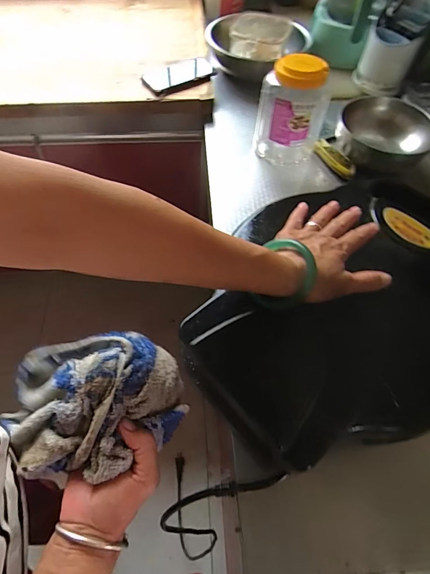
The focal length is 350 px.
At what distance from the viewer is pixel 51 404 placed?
0.341 m

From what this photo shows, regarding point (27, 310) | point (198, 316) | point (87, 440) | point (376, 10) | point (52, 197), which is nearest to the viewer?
point (52, 197)

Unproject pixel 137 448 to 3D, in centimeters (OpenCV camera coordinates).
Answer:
(-6.9, 14.0, 32.2)

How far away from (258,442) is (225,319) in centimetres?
15.0

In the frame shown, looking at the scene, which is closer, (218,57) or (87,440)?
(87,440)

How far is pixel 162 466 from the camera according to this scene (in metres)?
1.149

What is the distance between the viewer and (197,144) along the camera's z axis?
34.56 inches

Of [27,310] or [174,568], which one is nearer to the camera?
[174,568]

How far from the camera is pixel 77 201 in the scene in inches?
9.37

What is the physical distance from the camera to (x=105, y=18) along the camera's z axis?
0.907 meters

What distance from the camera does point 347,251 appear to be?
1.297 ft

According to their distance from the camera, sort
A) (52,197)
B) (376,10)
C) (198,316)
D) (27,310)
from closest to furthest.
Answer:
(52,197), (198,316), (376,10), (27,310)

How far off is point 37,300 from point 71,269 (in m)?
1.180

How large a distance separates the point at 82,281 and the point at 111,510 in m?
1.132

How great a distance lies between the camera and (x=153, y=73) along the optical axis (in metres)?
0.754

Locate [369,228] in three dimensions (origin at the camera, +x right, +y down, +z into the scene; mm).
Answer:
(188, -74, 438)

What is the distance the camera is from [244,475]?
0.413 meters

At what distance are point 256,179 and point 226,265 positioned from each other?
0.404 meters

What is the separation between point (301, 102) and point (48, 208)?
19.62 inches

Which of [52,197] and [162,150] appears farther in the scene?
[162,150]

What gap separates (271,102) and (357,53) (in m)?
0.351

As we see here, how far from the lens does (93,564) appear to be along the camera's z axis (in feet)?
0.979

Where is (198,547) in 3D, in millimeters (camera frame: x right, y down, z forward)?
(-45, 652, 958)
